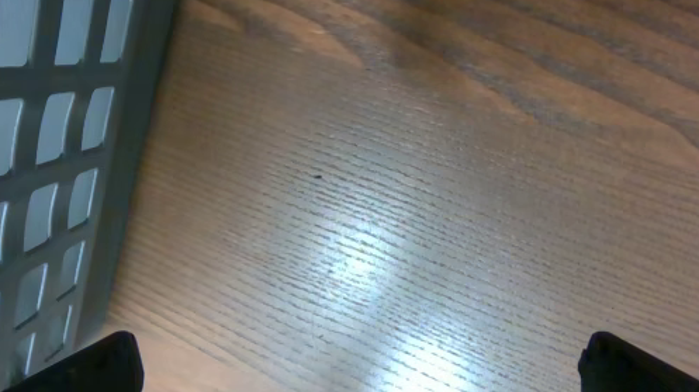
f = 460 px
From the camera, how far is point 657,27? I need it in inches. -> 6.8 inches
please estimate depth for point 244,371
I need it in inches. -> 10.4 inches
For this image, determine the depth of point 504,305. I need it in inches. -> 8.5 inches
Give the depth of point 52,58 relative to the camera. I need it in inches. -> 5.6 inches
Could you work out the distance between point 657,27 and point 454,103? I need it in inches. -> 3.2 inches
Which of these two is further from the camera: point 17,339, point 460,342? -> point 460,342
